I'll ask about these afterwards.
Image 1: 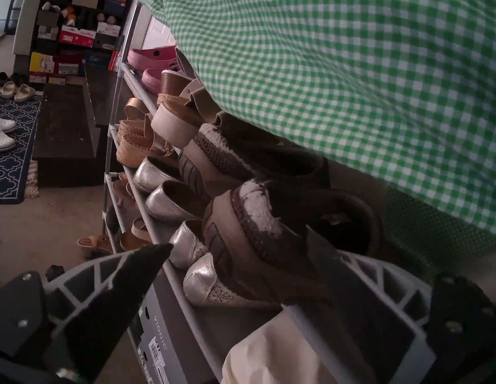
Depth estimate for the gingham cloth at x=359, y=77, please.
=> ~3.9 inches
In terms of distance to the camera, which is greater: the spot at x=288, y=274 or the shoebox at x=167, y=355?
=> The shoebox at x=167, y=355
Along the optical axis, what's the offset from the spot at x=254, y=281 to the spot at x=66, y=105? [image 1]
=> ~42.2 inches
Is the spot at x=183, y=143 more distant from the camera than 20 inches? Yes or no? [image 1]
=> No
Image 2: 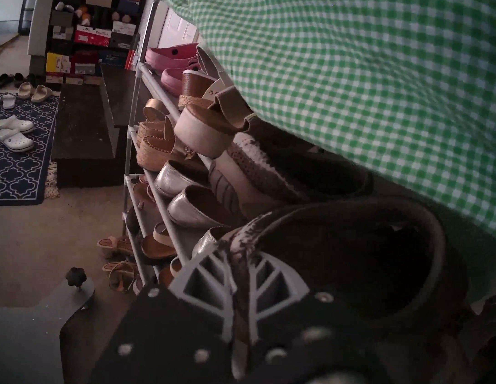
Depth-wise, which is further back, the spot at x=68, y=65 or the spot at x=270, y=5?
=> The spot at x=68, y=65
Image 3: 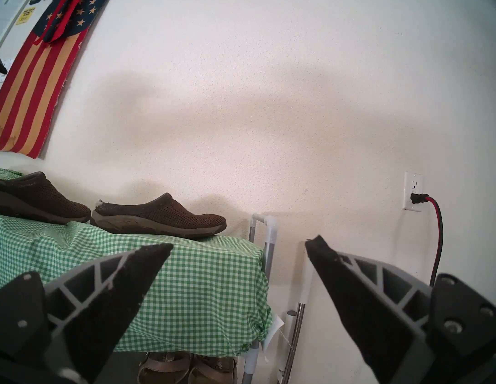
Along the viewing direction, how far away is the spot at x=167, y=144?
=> ~23.8 inches
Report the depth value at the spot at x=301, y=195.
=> ~23.9 inches
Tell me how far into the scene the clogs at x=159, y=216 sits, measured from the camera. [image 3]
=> ~15.4 inches
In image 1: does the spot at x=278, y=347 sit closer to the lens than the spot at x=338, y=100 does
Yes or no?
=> No
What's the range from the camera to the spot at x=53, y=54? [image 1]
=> ~54.0 inches
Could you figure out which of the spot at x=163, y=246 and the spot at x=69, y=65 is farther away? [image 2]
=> The spot at x=69, y=65
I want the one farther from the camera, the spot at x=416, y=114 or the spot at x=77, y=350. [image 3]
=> The spot at x=416, y=114
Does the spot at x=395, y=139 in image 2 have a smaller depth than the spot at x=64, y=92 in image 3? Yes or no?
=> Yes
